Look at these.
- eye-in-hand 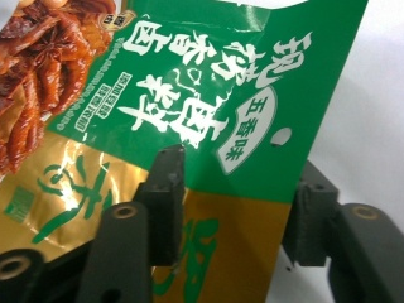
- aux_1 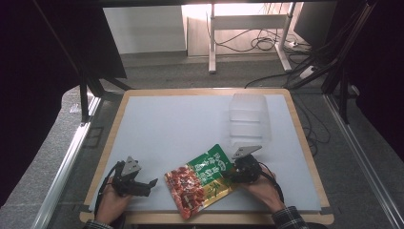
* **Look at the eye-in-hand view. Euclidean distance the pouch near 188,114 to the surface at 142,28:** 0.06 meters.
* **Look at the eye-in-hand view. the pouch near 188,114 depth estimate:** 0.13 meters.
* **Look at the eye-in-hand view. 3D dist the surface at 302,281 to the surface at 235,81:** 0.09 meters.
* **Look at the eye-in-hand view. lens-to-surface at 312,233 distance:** 0.08 meters.
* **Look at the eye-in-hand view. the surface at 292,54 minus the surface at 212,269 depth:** 0.03 meters.
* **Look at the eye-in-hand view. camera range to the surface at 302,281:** 0.11 meters.
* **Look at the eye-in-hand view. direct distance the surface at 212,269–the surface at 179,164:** 0.04 meters.
